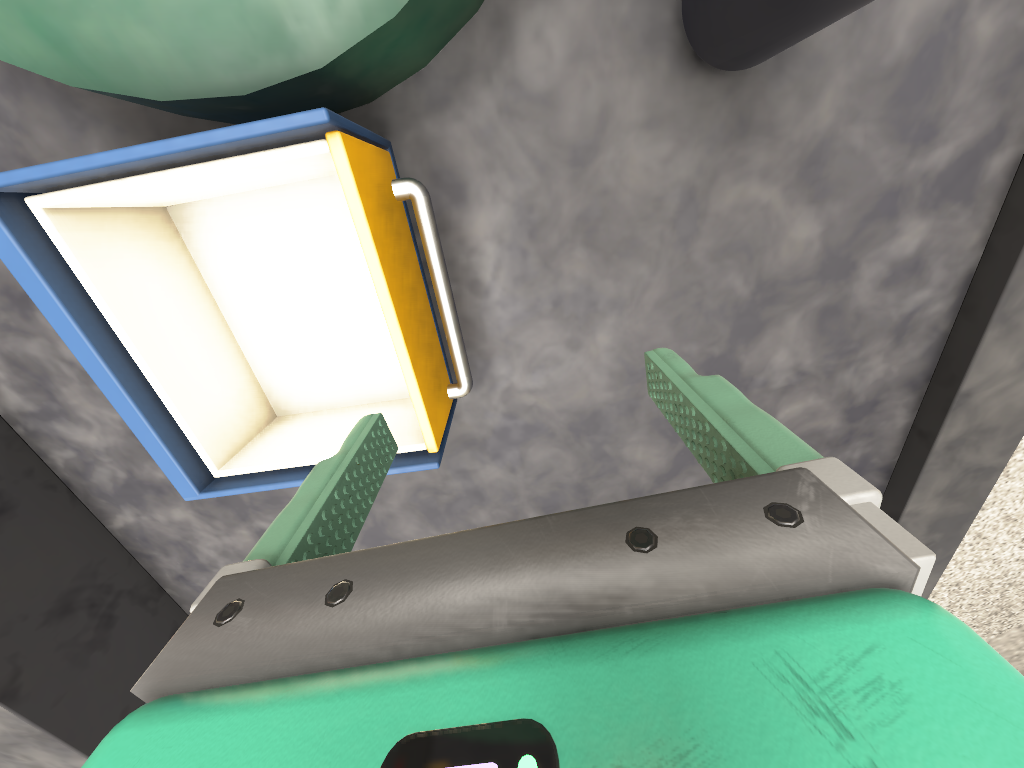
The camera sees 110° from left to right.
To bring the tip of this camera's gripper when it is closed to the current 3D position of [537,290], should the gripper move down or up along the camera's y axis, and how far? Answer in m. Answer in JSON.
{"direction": "up", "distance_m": 0.085}

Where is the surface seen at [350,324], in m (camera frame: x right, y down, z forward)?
(-0.134, -0.050, 0.299)

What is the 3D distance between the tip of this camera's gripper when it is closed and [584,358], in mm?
187

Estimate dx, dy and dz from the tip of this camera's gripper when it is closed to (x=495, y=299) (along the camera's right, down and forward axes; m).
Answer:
(-0.014, -0.079, 0.148)

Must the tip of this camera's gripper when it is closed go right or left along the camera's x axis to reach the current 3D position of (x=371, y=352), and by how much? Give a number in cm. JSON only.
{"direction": "left", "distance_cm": 12.2}

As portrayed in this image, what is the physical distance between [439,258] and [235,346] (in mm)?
205

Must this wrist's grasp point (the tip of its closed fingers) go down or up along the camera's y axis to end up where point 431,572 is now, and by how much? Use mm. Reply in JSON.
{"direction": "down", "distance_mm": 23}

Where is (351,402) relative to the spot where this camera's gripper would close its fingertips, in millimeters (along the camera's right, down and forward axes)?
(-149, 9, 180)

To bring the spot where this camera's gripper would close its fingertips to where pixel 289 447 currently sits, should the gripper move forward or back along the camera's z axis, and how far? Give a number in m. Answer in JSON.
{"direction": "forward", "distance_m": 0.132}

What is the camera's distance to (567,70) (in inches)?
9.19

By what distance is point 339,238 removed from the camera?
0.883 ft

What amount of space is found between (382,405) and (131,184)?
0.662 feet

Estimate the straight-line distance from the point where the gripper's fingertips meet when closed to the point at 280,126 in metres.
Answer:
0.165

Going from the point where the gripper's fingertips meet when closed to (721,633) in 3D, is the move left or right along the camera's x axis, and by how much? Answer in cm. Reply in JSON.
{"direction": "right", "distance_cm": 2.4}

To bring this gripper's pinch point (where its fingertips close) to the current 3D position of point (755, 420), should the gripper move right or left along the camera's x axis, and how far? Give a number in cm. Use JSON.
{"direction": "right", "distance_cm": 6.1}

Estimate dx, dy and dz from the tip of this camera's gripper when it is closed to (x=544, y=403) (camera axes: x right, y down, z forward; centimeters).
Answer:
(3.1, 1.1, 19.3)

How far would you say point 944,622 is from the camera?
0.123 feet

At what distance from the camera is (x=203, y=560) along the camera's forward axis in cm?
44.4

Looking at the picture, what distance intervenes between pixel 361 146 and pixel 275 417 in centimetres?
25.5

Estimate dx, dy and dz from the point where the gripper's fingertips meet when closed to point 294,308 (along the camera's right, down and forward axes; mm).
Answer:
(-178, -70, 140)
